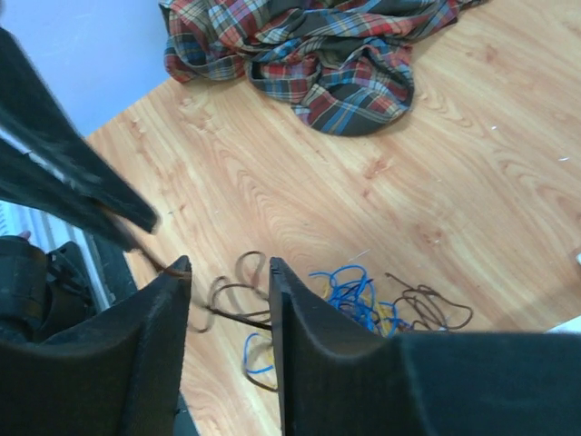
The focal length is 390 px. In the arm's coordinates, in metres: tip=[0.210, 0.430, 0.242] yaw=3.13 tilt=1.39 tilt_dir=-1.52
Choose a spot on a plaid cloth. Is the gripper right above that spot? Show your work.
Plaid cloth: at (310, 54)
Where the gripper would land: (321, 361)
Gap right in the picture ≈ 0.024 m, ignoring height (the point only appears left of the landing spot because of the viewpoint)
Gap up in the picture ≈ 0.314 m
Picture right, in the arm's axes = (cos(yaw), sin(yaw)) = (cos(3.13), sin(3.13)) = (-1.000, 0.012)
Picture up, in the arm's axes = (-sin(yaw), cos(yaw)) = (-0.012, -1.000)
Move = gap right * picture right + gap up * picture up = 0.024 * (-1.000, 0.012) + 0.314 * (-0.012, -1.000) = (-0.028, -0.314) m
Target = tip + move = (0.210, 0.430) + (-0.028, -0.314) = (0.182, 0.116) m
Length of the move = sqrt((-0.028)^2 + (-0.314)^2) = 0.315 m
Lined up (within 0.02 m)? 0.315 >= 0.02, so no
